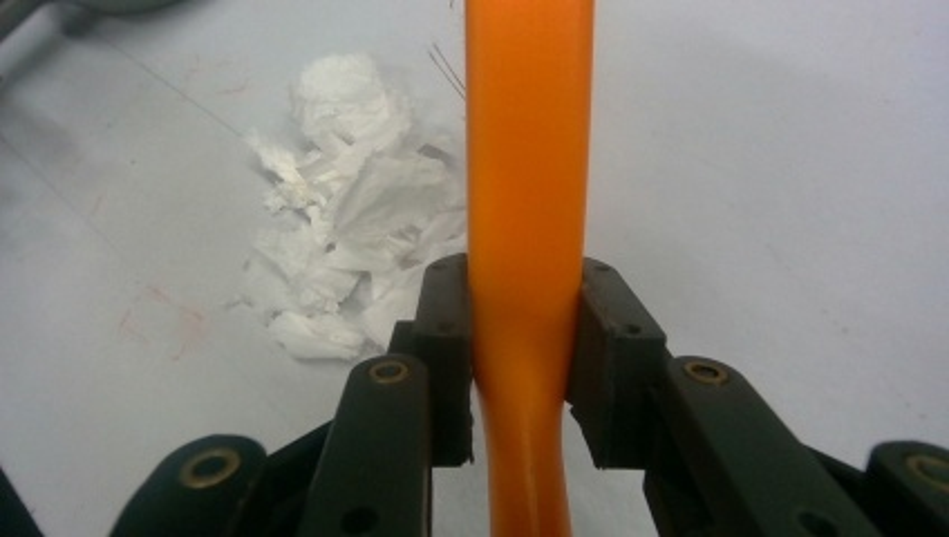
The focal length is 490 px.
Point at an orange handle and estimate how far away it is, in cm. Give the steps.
Location: (531, 168)
Edges: (468, 268), (580, 268)
Size in pixels = 580 − 468 = 112 px
Actual size ≈ 2.0 cm
Depth = focal length × actual size / size in pixels = 490 × 2.0 / 112 = 8.8 cm
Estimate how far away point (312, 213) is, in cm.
24.4
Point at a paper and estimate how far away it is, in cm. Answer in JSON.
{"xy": [348, 224], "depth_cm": 21.1}
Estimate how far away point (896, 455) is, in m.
0.057
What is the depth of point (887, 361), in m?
0.176
